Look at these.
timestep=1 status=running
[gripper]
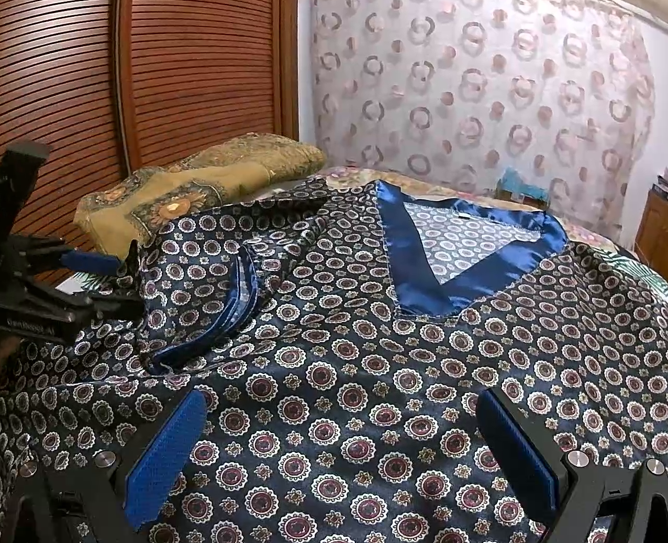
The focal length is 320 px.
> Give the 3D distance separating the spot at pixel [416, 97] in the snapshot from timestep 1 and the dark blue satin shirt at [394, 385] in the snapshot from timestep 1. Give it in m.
2.051
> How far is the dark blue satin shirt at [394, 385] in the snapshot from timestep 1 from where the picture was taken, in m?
0.176
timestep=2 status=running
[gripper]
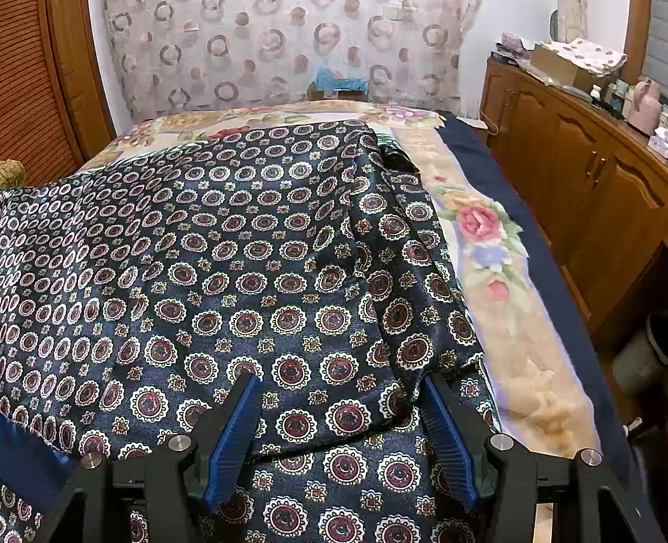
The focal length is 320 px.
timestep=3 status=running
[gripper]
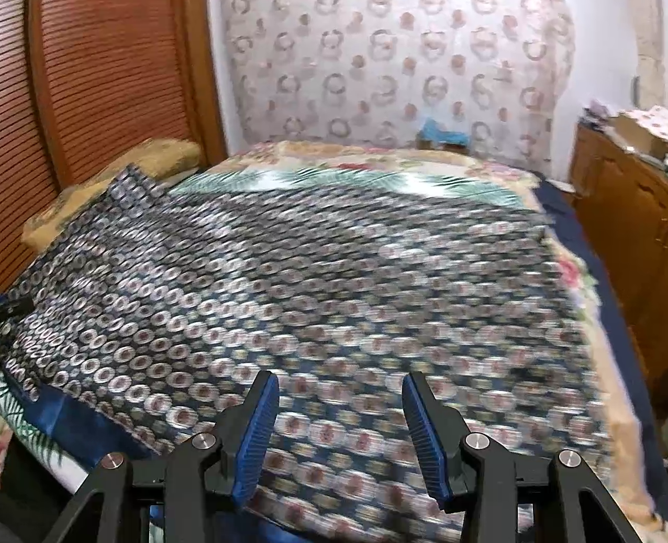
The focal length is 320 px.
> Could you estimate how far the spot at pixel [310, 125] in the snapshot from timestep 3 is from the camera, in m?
2.096
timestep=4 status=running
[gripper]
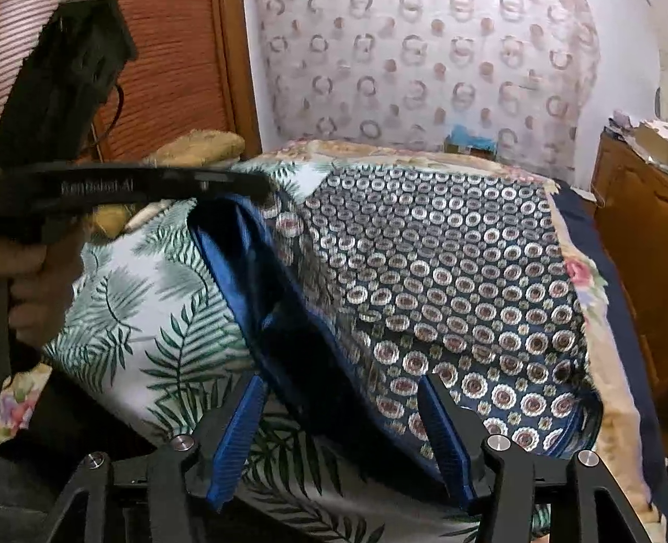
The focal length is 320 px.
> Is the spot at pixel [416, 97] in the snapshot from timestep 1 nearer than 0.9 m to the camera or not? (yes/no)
No.
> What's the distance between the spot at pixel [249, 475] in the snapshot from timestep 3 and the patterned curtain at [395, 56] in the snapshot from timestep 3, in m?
2.161
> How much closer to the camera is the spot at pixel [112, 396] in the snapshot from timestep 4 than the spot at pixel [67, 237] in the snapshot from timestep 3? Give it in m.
0.112
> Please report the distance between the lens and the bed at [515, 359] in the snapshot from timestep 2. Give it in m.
0.423
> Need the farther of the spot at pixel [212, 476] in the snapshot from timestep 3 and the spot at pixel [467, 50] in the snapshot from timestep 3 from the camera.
spot at pixel [467, 50] in the snapshot from timestep 3
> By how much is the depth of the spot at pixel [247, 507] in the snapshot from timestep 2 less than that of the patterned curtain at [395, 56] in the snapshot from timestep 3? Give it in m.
1.584
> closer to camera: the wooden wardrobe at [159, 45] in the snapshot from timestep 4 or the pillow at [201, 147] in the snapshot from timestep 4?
pillow
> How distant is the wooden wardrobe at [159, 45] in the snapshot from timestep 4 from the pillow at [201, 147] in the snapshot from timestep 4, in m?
0.797
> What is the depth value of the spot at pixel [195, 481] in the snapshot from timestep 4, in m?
0.057
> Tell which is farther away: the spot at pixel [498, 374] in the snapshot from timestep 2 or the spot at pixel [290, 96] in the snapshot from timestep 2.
spot at pixel [290, 96] in the snapshot from timestep 2
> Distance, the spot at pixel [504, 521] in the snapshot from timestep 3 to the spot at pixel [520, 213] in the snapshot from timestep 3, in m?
0.334
